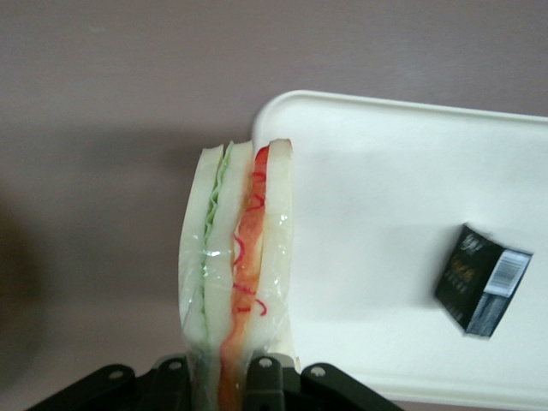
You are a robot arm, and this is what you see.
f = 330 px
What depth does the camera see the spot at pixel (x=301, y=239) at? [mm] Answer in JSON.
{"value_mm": 283}
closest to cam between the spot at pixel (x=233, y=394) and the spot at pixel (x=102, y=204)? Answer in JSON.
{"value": "spot at pixel (x=233, y=394)"}
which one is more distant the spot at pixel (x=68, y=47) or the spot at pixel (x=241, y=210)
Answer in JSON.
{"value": "spot at pixel (x=68, y=47)"}
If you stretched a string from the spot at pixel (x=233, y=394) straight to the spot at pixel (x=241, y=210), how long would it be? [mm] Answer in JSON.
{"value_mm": 75}
